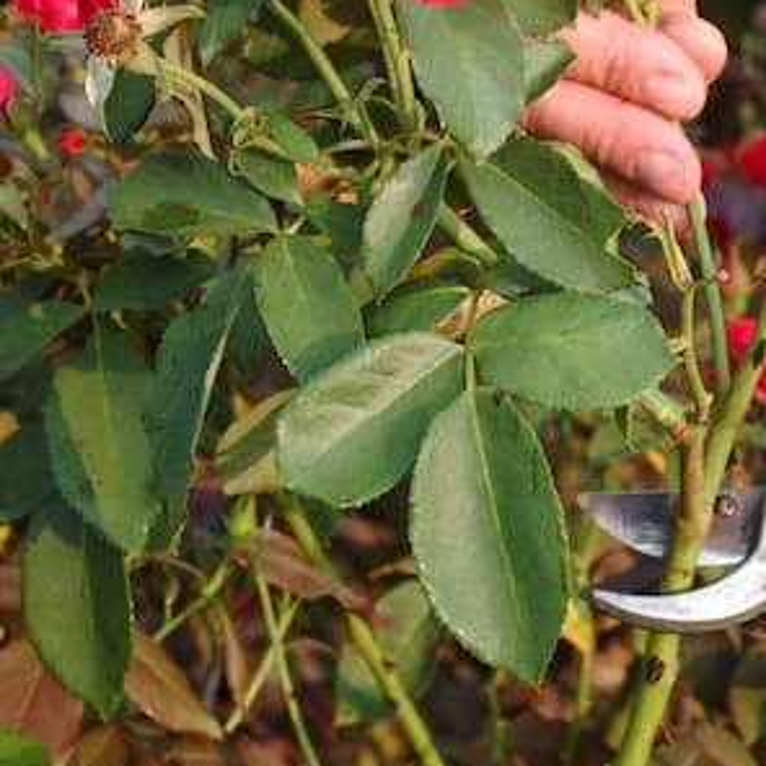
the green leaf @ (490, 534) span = 72 millimeters
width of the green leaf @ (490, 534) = 38 millimeters
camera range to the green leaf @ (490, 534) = 856 millimeters
